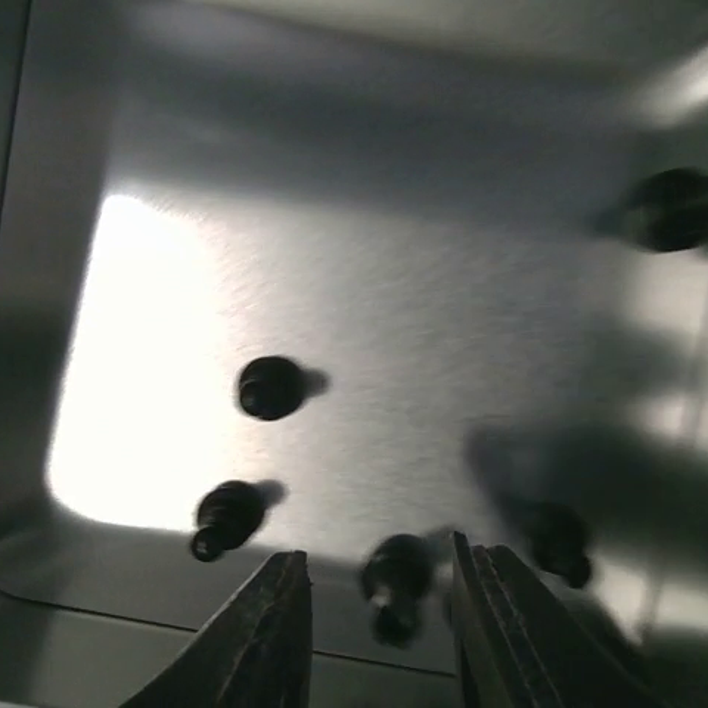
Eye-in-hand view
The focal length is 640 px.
(1) Find the depth of the black pawn @ 230,508.
Solution: around 15.9cm
(2) In order to align with the black pawn @ 230,508, should the arm translate left or right?
Solution: left
